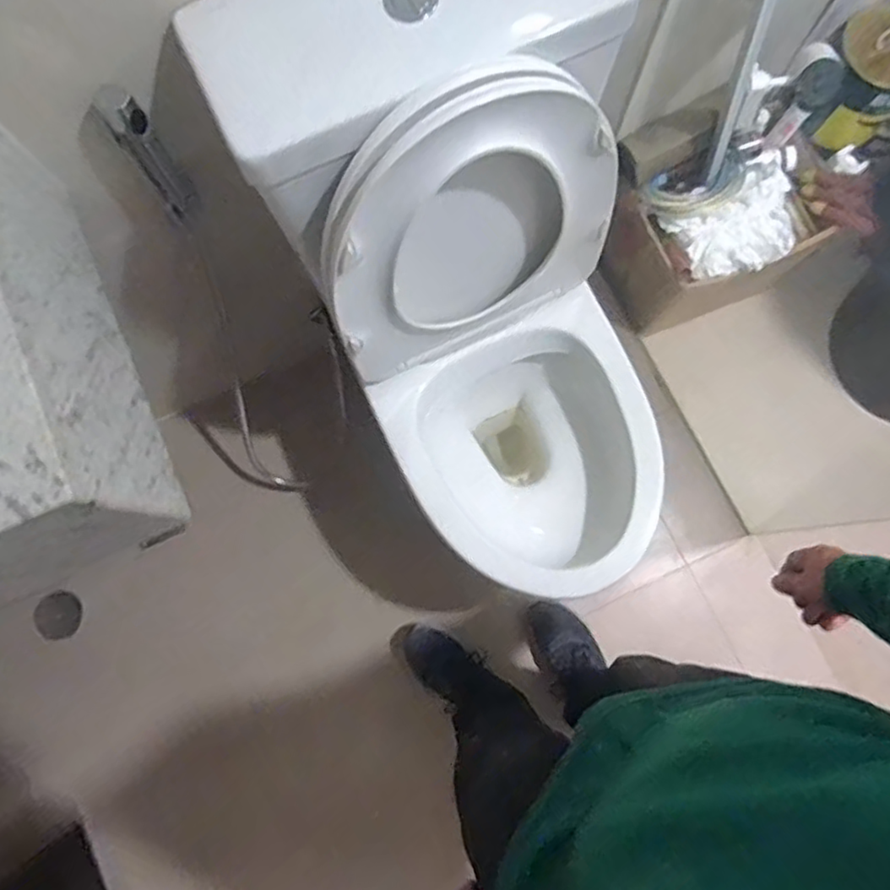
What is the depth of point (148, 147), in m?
0.64
